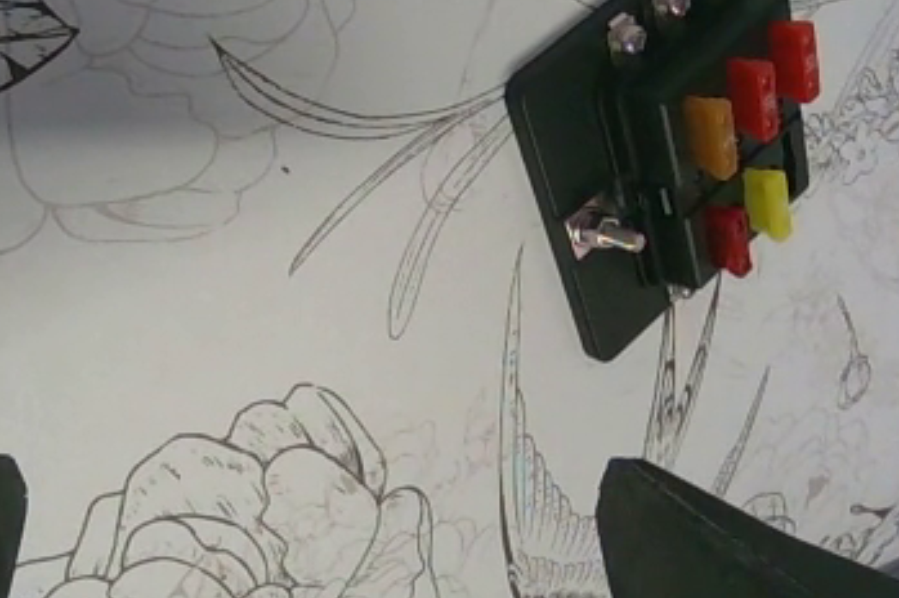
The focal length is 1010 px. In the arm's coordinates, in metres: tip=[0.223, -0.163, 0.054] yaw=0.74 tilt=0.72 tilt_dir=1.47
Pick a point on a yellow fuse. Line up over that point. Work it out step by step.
Yellow fuse: pixel (763, 184)
Where the gripper would land: (130, 356)
Gap right in the image: about 0.149 m
Gap up in the image: about 0.017 m
Image right, in the arm's axes = (cos(yaw), sin(yaw)) = (cos(0.74), sin(0.74)) = (0.738, 0.674)
Image up, in the arm's axes = (-sin(yaw), cos(yaw)) = (-0.674, 0.738)
Move = gap right * image right + gap up * image up = 0.149 * (0.738, 0.674) + 0.017 * (-0.674, 0.738) = (0.099, 0.113) m
Target = tip + move = (0.223, -0.163) + (0.099, 0.113) = (0.322, -0.050) m
Length of the move = sqrt(0.099^2 + 0.113^2) = 0.150 m
Lined up to begin with (within 0.02 m)? 0.150 >= 0.02, so no
